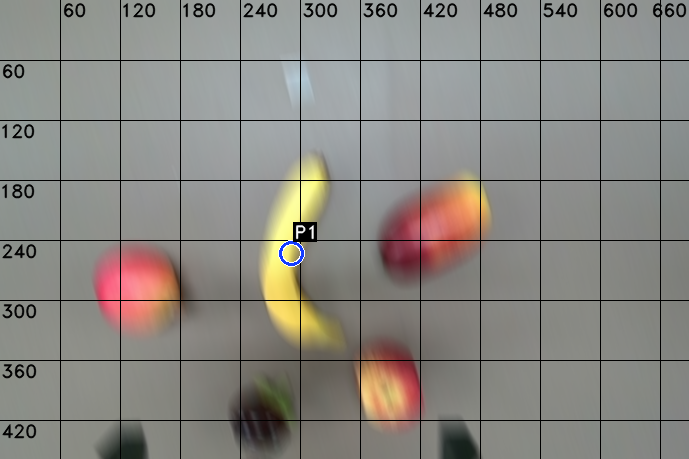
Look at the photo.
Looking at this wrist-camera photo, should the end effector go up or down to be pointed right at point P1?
up
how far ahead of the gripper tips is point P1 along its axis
roughly 345 mm
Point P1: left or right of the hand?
left
